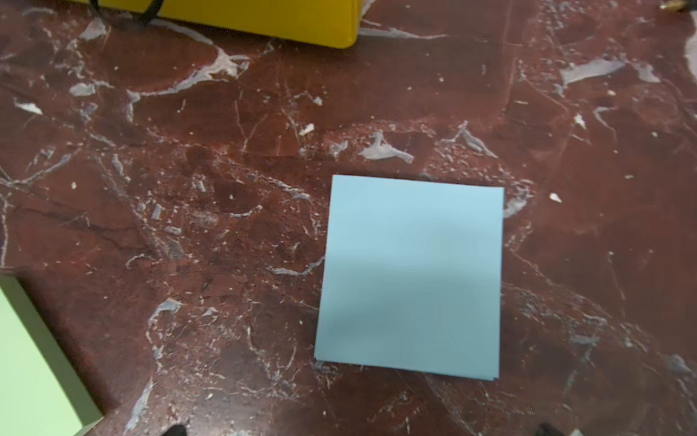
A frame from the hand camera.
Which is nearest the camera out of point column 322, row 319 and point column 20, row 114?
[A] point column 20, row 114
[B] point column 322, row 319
B
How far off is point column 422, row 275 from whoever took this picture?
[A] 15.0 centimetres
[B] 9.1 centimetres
A
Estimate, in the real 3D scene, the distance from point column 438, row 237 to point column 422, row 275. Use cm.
1.7 centimetres
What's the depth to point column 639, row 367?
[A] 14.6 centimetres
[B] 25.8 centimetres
A
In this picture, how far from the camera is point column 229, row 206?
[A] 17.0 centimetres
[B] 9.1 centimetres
A
